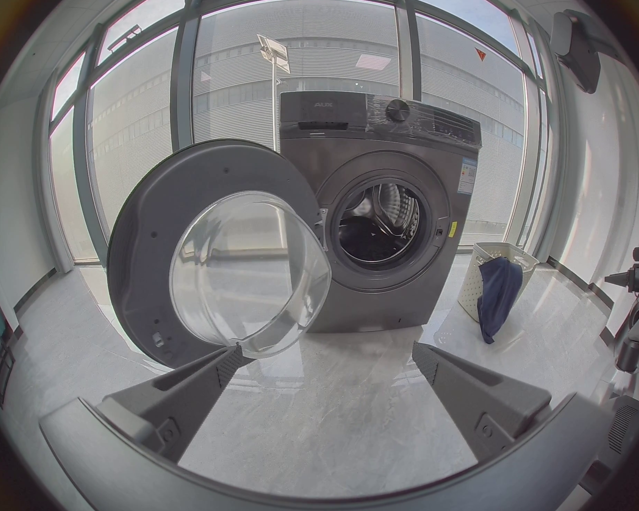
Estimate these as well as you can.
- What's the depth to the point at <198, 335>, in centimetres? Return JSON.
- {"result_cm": 24.8}
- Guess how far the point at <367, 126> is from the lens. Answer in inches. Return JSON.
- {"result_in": 14.6}
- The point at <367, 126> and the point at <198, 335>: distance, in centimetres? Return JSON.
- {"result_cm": 55.8}
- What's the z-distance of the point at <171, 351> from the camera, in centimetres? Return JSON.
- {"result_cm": 21.3}
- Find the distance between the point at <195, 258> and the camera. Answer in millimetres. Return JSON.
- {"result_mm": 223}
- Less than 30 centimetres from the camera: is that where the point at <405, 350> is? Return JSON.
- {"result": false}
